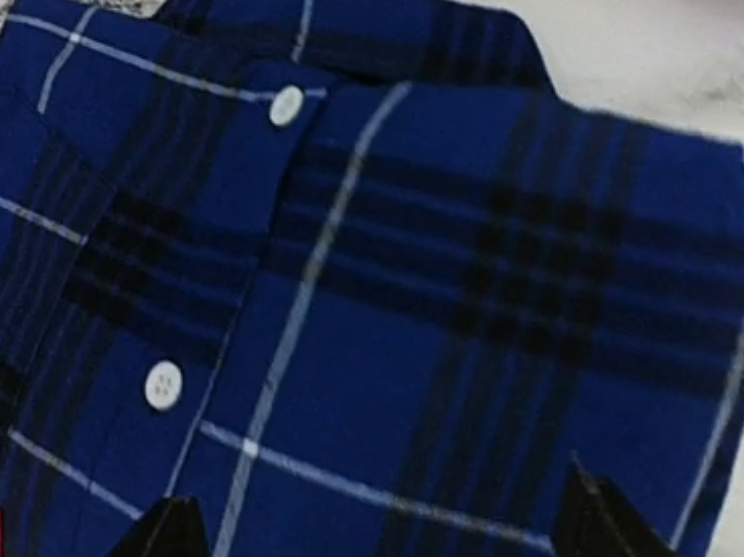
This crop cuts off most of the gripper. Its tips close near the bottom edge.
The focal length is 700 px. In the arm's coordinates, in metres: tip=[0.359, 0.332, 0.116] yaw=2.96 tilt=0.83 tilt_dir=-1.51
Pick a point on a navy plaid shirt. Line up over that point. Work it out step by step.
Navy plaid shirt: at (278, 250)
Spot straight below the gripper: (439, 489)
Gap right in the image ≈ -0.040 m
Gap up in the image ≈ 0.062 m
Image right, in the arm's axes = (cos(yaw), sin(yaw)) = (cos(2.96), sin(2.96)) = (-0.984, 0.181)
Image up, in the arm's axes = (-sin(yaw), cos(yaw)) = (-0.181, -0.984)
Move = gap right · image right + gap up · image up = -0.040 · (-0.984, 0.181) + 0.062 · (-0.181, -0.984) = (0.028, -0.068) m
Goal = tip + move = (0.359, 0.332) + (0.028, -0.068) = (0.387, 0.264) m
Length of the move = √(0.028² + (-0.068)²) = 0.074 m
Lined up to begin with (within 0.02 m)? 0.074 ≥ 0.02, so no
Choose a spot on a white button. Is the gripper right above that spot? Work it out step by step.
White button: at (165, 377)
Spot straight below the gripper: (439, 489)
Gap right in the image ≈ -0.071 m
Gap up in the image ≈ 0.028 m
Image right, in the arm's axes = (cos(yaw), sin(yaw)) = (cos(2.96), sin(2.96)) = (-0.984, 0.181)
Image up, in the arm's axes = (-sin(yaw), cos(yaw)) = (-0.181, -0.984)
Move = gap right · image right + gap up · image up = -0.071 · (-0.984, 0.181) + 0.028 · (-0.181, -0.984) = (0.065, -0.040) m
Goal = tip + move = (0.359, 0.332) + (0.065, -0.040) = (0.424, 0.292) m
Length of the move = √(0.065² + (-0.040)²) = 0.076 m
Lined up (within 0.02 m)? 0.076 ≥ 0.02, so no
